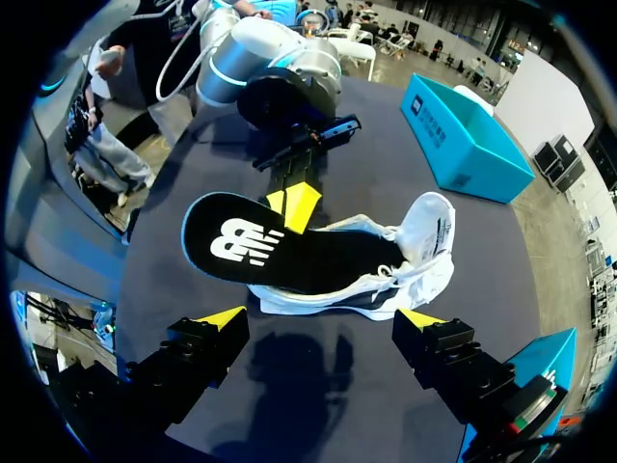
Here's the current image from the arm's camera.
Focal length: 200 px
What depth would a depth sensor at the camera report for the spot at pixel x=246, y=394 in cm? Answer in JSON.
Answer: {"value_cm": 19.9}
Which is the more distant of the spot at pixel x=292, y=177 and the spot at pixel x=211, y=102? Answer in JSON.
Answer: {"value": "spot at pixel x=211, y=102"}
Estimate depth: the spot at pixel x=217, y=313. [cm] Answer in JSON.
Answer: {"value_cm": 24.4}
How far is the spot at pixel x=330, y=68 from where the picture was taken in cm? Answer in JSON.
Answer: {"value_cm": 20.8}
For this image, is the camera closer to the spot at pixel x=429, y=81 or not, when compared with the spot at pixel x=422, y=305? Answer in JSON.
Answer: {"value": false}
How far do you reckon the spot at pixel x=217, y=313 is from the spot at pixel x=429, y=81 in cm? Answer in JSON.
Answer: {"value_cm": 79.2}
